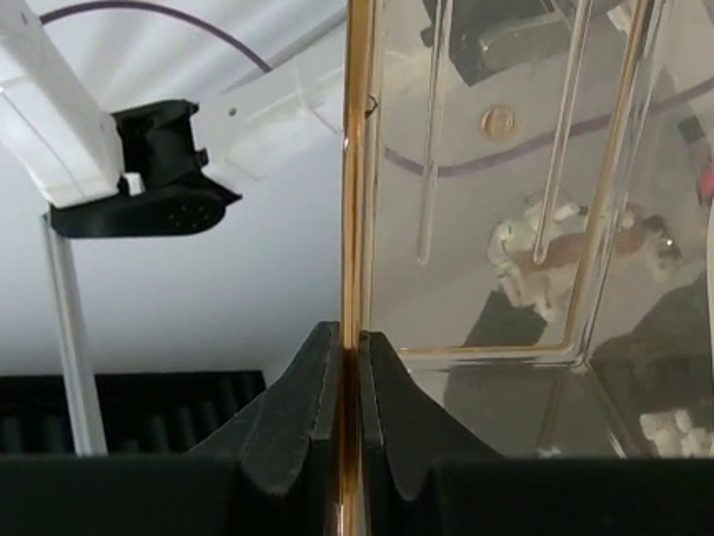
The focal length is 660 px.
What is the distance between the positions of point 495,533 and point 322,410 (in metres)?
0.061

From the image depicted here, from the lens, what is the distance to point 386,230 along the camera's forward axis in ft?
0.677

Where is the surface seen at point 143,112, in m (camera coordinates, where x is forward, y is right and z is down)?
(0.501, -0.165, -0.121)

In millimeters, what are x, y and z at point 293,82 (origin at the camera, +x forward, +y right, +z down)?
(461, -45, -132)

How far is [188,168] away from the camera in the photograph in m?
0.479

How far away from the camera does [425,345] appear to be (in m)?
0.228

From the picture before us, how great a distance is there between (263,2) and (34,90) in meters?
0.542

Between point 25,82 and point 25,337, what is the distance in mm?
1536

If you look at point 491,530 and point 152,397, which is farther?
point 152,397

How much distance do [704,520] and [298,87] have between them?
45.4cm

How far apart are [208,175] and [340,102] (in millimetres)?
112

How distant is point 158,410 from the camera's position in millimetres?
2847

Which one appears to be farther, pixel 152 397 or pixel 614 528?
pixel 152 397

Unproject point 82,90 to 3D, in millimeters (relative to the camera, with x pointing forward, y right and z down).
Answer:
(425, -181, -117)

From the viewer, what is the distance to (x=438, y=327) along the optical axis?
22.7 cm

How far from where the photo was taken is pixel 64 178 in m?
0.447

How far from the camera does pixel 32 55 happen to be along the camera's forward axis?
1.196ft

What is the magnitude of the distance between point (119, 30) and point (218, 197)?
463 millimetres

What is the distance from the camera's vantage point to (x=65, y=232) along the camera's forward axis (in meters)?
0.472

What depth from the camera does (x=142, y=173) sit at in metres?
0.495
